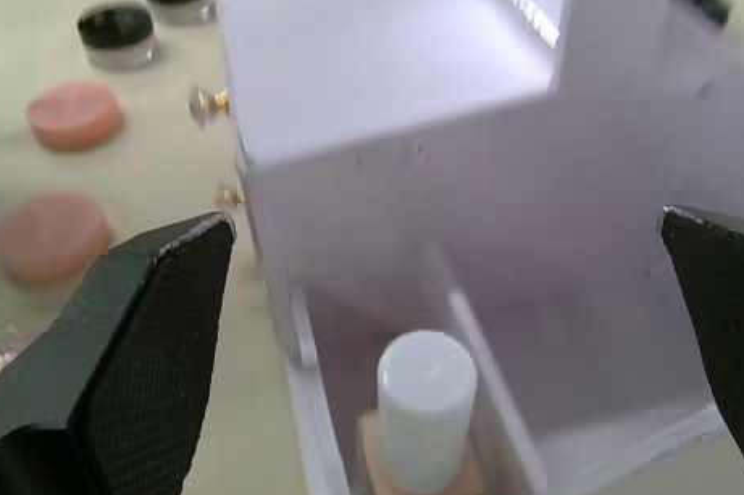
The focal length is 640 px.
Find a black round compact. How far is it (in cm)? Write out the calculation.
Pixel: (118, 31)
Endpoints: (84, 44), (152, 28)
Apparent size = sqrt((152 - 84)**2 + (44 - 28)**2) = 70 px
Real size ~ 4.9 cm
Depth = focal length * real size / apparent size = 640 * 4.9 / 70 = 44.8 cm
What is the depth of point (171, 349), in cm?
7.4
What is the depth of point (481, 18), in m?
0.28
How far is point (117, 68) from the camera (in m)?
0.46
